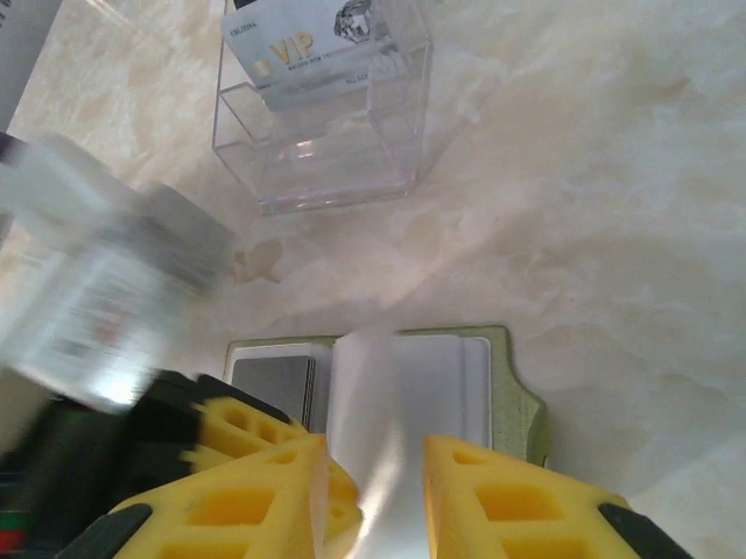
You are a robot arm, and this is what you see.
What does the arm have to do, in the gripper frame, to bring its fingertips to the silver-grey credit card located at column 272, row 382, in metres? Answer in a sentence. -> The gripper should go 0.051 m to the left, 0.074 m down and 0.119 m forward.
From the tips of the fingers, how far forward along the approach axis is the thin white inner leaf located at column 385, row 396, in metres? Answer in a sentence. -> Along where the gripper points, the separation between its tips and the thin white inner leaf located at column 385, row 396 is 0.094 m.
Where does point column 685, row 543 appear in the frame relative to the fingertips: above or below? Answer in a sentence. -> In the frame, point column 685, row 543 is below the fingertips.
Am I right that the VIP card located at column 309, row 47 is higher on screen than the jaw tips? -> Yep.
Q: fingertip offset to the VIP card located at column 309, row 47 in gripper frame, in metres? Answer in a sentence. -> Along the gripper's own axes, the VIP card located at column 309, row 47 is offset from the fingertips by 0.033 m to the left, 0.081 m up and 0.199 m forward.
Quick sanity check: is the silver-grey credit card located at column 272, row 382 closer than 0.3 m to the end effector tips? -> yep
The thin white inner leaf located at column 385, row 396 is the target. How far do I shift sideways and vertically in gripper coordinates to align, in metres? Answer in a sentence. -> It's 0.005 m to the right and 0.062 m down in the gripper's frame.
